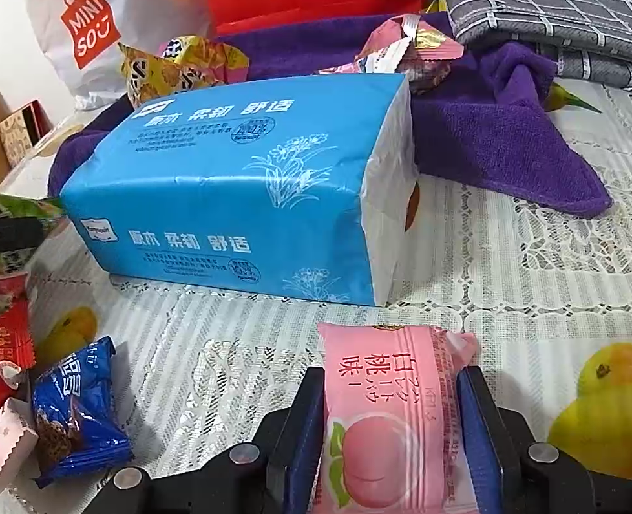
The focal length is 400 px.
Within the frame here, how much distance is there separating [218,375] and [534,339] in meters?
0.116

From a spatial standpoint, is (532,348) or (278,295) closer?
(532,348)

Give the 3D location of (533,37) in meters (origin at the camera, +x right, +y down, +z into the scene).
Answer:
(0.150, -0.166, 0.228)

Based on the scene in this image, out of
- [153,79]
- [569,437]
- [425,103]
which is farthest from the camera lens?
[153,79]

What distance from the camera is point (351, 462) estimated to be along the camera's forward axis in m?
0.091

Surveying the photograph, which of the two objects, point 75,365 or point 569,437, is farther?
point 75,365

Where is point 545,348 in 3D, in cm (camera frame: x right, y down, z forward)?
(7.8, 3.1, 11.8)

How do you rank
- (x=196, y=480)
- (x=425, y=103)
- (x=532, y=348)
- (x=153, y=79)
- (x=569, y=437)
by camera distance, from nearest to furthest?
(x=196, y=480) → (x=569, y=437) → (x=532, y=348) → (x=425, y=103) → (x=153, y=79)

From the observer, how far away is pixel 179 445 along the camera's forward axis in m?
0.125

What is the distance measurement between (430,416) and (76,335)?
17.5 centimetres

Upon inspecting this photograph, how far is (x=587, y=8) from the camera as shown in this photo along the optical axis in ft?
0.787

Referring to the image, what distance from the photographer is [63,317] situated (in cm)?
18.8

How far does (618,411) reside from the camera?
9.3cm

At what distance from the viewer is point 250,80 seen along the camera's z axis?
0.340 meters

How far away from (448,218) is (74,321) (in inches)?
7.78

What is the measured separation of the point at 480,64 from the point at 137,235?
10.20 inches

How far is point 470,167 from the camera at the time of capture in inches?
7.04

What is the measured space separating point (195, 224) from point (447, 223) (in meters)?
0.107

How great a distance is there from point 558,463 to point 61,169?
0.359m

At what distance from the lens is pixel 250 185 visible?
124 mm

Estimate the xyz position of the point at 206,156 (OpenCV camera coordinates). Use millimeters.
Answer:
(-40, -36, 137)

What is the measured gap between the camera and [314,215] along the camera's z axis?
0.402 ft
